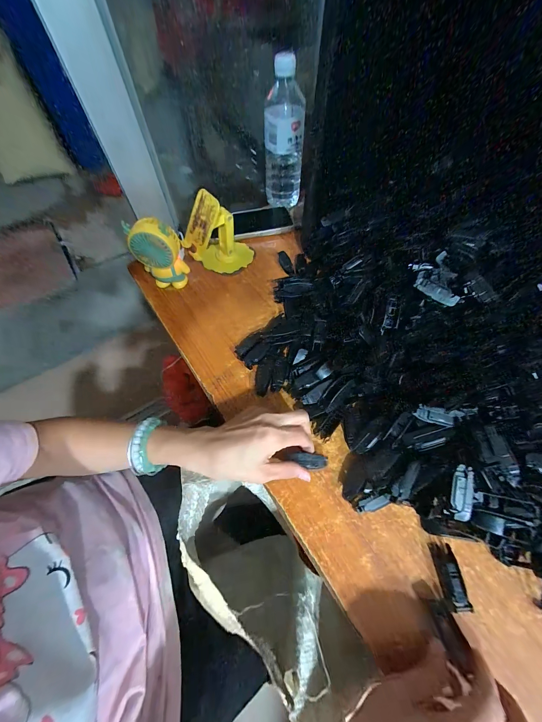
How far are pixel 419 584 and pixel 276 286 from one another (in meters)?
0.404

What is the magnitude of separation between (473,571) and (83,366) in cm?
126.8

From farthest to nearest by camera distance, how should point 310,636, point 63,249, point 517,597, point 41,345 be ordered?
1. point 63,249
2. point 41,345
3. point 310,636
4. point 517,597

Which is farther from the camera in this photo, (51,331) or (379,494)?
(51,331)

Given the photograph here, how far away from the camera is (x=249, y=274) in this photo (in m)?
0.455

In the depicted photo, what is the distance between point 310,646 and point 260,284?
0.505 metres

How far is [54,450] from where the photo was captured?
280 millimetres

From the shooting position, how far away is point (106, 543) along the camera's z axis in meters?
0.302

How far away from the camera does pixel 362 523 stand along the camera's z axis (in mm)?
268

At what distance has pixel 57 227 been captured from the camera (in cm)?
151.8

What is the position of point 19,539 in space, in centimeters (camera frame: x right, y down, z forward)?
(-23.9, 16.9, 24.7)

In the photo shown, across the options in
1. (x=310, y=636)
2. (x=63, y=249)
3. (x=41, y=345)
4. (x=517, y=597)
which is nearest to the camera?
(x=517, y=597)

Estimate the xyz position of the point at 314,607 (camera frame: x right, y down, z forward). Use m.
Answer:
(0.061, 0.345, 0.363)

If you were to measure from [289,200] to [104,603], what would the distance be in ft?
2.275

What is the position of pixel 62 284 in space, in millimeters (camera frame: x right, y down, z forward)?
(-1132, -415, 1409)

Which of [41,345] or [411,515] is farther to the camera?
[41,345]

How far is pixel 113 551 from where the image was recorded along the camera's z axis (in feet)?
0.987

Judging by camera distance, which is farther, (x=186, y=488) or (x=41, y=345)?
(x=41, y=345)

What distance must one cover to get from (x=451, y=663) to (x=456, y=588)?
5.5cm

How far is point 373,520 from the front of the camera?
10.60 inches

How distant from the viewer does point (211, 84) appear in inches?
13.09

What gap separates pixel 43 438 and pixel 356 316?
0.380 metres

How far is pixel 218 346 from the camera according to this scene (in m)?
0.379
